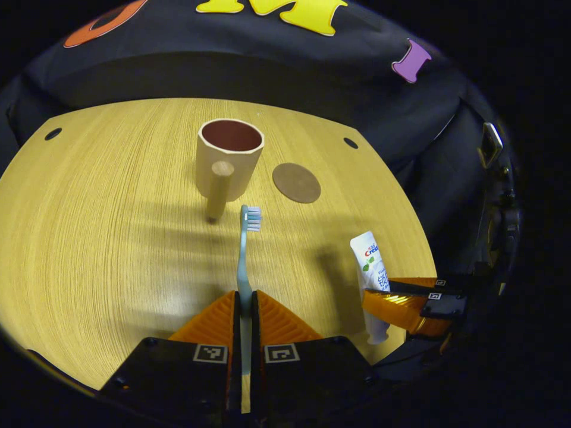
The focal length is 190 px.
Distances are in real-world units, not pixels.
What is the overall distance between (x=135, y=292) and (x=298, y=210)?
0.911 feet

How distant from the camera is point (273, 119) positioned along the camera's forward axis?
430mm

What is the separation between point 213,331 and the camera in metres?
0.085

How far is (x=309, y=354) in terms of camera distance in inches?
2.61

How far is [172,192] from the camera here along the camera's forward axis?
0.788 feet

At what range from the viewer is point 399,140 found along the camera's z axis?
58.8 centimetres

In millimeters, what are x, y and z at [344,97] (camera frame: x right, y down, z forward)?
(206, -409, 472)

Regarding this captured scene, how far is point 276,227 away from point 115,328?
11.08 inches

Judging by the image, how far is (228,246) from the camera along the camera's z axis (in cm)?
23.7

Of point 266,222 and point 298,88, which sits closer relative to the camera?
point 266,222

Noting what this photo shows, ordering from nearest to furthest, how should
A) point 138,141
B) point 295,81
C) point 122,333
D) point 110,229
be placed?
1. point 122,333
2. point 110,229
3. point 138,141
4. point 295,81

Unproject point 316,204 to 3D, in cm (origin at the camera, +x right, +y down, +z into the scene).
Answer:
(5.7, -2.0, 34.3)

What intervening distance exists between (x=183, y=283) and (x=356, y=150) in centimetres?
57.8

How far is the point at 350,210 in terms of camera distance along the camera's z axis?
37.5 cm

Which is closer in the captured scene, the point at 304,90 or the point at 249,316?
the point at 249,316

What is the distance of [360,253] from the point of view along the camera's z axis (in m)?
0.216

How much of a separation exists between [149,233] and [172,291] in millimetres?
92

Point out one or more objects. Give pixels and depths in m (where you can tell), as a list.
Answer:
- coaster (296, 183): 0.343 m
- cup (228, 157)
- thick peg-like handle (219, 189)
- desktop (94, 249): 0.148 m
- toothbrush (244, 273)
